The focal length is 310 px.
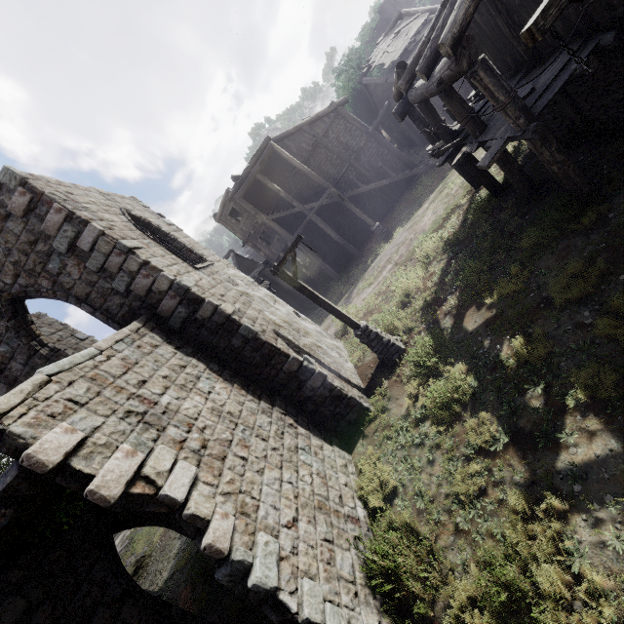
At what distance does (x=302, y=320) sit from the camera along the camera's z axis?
1377cm

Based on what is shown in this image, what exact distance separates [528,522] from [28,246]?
1210 centimetres

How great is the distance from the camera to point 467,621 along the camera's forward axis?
14.7 ft

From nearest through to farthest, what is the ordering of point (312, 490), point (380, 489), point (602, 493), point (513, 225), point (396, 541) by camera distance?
1. point (602, 493)
2. point (396, 541)
3. point (312, 490)
4. point (380, 489)
5. point (513, 225)

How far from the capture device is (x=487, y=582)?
14.9 ft

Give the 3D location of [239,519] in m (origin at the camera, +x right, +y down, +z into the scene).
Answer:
(-1.16, 3.30, 4.98)

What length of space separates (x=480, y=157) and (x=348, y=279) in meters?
10.7

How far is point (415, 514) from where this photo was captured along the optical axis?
636 centimetres

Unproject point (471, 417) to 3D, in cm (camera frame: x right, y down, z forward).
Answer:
(343, 228, 671)

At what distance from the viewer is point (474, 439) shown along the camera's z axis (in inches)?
254

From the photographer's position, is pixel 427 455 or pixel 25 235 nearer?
pixel 427 455

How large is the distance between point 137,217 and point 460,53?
34.5 feet

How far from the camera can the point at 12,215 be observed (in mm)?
7773

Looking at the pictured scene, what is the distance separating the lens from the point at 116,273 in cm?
818

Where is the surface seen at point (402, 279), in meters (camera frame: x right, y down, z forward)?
(3.86, -1.40, 13.36)

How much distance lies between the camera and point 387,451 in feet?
26.4

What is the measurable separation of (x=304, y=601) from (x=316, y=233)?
23.8 metres

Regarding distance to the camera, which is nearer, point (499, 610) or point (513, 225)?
point (499, 610)

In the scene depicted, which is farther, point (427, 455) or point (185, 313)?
point (185, 313)

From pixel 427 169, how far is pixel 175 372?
22050mm

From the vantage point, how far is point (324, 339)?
13211mm

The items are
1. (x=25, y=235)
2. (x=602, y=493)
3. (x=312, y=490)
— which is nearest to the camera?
(x=602, y=493)

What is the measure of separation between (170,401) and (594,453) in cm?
722
